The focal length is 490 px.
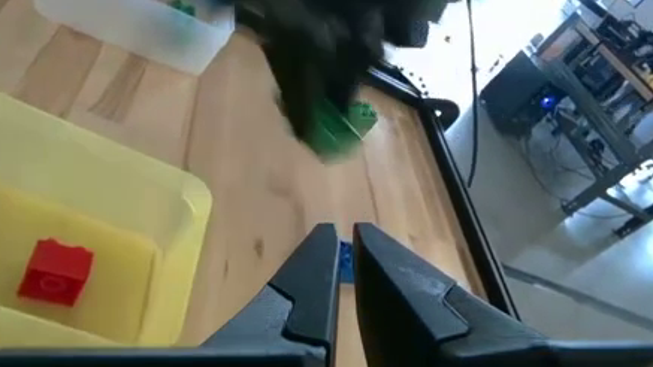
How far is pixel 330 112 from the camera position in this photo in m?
0.35

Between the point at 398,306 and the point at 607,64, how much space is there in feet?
13.67

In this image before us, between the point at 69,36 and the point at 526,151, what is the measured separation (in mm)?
3539

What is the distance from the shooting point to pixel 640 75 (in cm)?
312.3

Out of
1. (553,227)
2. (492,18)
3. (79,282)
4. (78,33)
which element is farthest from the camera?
(492,18)

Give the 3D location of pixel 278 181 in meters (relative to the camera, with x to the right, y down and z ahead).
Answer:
(-0.047, -0.002, 0.473)

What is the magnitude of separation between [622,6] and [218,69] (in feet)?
13.11

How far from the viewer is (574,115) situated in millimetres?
3662

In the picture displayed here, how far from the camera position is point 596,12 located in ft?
12.12

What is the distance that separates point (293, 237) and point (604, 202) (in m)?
3.62

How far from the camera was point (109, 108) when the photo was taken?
1.345 feet

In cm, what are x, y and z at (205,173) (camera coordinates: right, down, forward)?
(-10.6, -0.9, 42.3)

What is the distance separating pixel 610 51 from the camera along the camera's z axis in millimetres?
3366

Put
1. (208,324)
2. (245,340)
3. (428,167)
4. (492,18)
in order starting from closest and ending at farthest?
(245,340) → (208,324) → (428,167) → (492,18)

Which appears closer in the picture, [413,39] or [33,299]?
[33,299]

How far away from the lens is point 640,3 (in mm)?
3543

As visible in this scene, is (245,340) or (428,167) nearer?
(245,340)

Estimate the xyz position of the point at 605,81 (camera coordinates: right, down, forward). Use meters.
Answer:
(2.054, -0.755, 3.634)

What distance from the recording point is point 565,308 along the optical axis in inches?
92.69

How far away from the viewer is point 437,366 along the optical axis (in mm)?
63

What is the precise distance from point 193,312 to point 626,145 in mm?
3396

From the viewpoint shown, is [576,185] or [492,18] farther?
[492,18]

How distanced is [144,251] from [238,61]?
308mm
